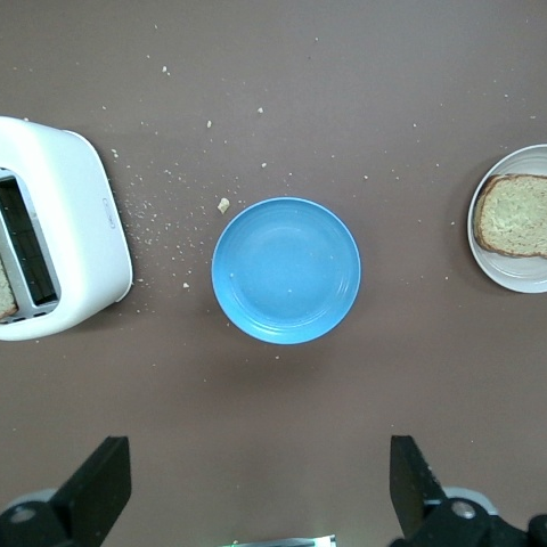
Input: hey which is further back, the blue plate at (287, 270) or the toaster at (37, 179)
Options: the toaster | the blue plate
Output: the blue plate
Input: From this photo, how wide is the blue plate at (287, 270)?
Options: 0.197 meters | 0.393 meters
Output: 0.197 meters
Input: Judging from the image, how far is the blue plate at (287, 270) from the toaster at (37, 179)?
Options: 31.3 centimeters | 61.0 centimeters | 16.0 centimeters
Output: 31.3 centimeters
